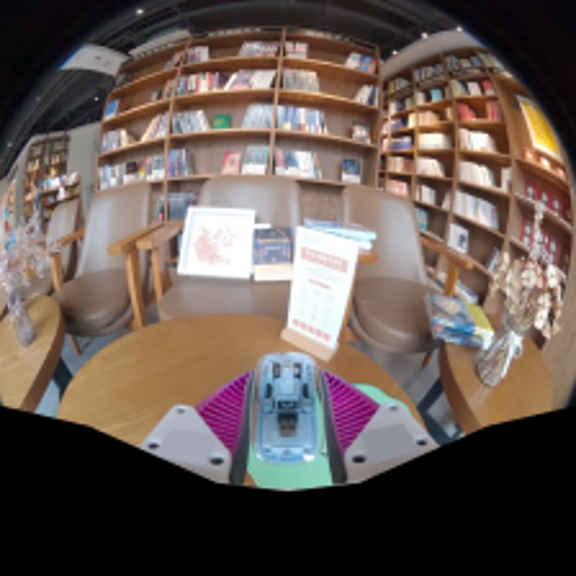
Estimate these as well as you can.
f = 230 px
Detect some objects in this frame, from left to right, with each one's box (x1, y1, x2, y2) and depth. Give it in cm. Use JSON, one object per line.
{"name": "brown leather chair", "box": [139, 175, 301, 321], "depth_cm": 91.8}
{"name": "white framed picture", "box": [177, 206, 255, 278], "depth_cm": 86.3}
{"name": "dark blue book", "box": [252, 226, 293, 265], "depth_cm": 87.9}
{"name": "white sign with wooden base", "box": [280, 226, 357, 363], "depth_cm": 34.3}
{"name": "brown leather chair", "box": [342, 185, 473, 352], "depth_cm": 72.4}
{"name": "dark blue book", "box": [342, 159, 360, 183], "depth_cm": 171.8}
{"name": "dark blue book", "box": [427, 293, 476, 334], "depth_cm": 47.7}

